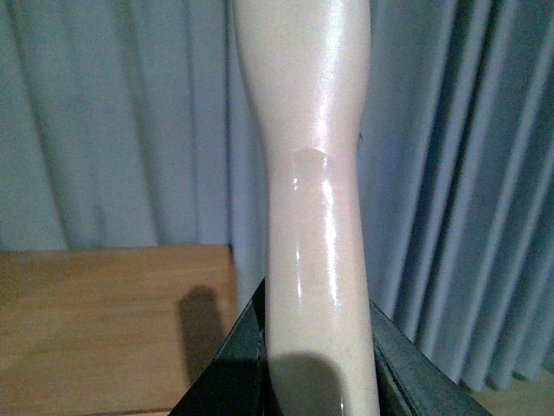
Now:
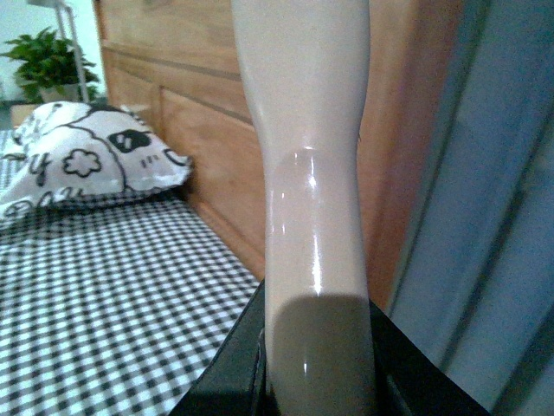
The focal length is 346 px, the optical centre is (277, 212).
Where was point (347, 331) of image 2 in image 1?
on the gripper
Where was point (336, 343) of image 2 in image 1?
moved
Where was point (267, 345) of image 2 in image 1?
on the gripper
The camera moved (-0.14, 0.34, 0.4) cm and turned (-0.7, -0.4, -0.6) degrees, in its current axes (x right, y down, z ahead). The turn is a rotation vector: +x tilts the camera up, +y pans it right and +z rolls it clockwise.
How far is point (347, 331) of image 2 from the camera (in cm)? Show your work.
Match in image 1: it moves with the camera, so can't triangulate
Depth ≈ 6.9 cm
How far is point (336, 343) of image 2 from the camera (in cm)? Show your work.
Match in image 1: it moved, so can't triangulate
Depth ≈ 6.8 cm
